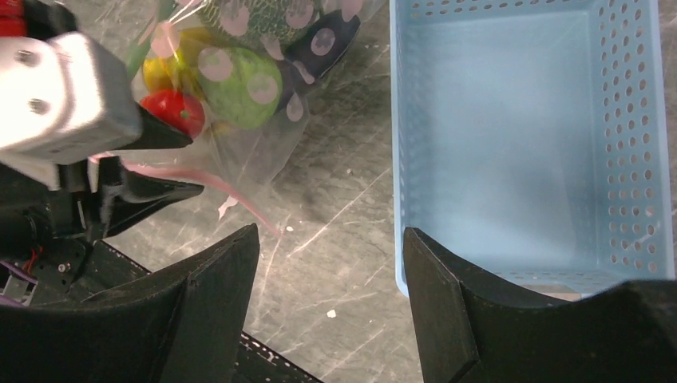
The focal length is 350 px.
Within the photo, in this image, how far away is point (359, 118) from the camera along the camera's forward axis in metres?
0.39

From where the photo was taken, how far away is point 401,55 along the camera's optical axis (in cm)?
34.7

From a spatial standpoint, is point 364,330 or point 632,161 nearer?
point 632,161

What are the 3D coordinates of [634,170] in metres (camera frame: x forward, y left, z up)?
(0.294, -0.248, 0.017)

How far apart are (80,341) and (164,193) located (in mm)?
213

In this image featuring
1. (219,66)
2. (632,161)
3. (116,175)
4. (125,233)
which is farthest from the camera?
(125,233)

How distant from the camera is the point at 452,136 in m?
0.37

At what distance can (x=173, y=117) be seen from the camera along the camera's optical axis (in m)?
0.28

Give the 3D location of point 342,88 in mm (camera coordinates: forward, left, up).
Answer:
(399, 3, 117)

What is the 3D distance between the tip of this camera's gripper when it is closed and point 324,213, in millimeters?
247

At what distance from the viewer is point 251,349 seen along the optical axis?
15.85 inches

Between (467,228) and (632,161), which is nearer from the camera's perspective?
(632,161)

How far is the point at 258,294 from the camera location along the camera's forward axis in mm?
405

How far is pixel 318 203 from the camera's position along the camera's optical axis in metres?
0.40

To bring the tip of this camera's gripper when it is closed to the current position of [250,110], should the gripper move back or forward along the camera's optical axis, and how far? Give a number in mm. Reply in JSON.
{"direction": "forward", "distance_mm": 153}

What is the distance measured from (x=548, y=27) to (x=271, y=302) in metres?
0.43

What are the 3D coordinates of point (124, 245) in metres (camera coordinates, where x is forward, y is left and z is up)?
(0.440, 0.283, -0.071)

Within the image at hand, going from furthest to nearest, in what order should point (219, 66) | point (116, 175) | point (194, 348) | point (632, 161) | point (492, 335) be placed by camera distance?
point (632, 161) → point (219, 66) → point (116, 175) → point (194, 348) → point (492, 335)

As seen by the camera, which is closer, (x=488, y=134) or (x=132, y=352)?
(x=132, y=352)

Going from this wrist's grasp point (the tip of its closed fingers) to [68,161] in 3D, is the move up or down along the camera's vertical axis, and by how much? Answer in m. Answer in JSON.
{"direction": "up", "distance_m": 0.032}

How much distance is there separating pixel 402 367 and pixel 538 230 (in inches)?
8.03

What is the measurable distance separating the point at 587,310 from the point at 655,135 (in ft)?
1.05

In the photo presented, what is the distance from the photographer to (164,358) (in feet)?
0.23

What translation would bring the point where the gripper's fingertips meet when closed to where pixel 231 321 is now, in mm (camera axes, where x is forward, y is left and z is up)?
(-36, 31, -25)

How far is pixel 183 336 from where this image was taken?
0.08 meters

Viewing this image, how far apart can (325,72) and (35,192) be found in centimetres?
26.1

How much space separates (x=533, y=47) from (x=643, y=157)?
154 mm
